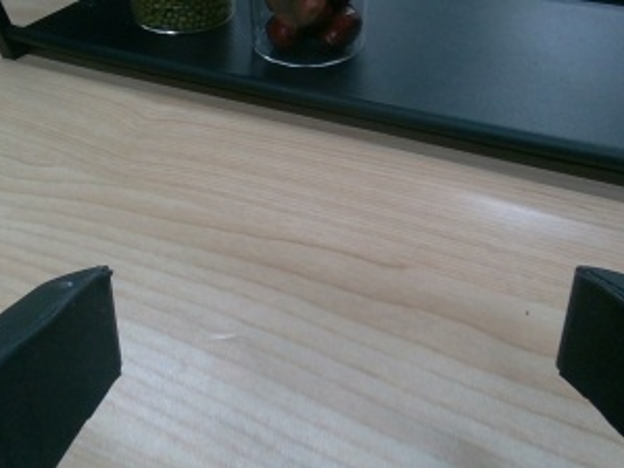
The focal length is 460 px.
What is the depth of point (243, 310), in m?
0.145
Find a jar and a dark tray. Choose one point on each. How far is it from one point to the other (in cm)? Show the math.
Jar: pixel (307, 32), depth: about 23.1 cm
Dark tray: pixel (587, 88), depth: about 22.1 cm
Difference across the image: about 14.1 cm
Depth difference = 23.1 - 22.1 = 1.0 cm
Distance = sqrt(difference across the image^2 + depth difference^2) = sqrt(14.1^2 + 1.0^2) = 14.1 cm
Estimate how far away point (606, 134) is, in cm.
19.4
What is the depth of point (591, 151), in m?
0.176
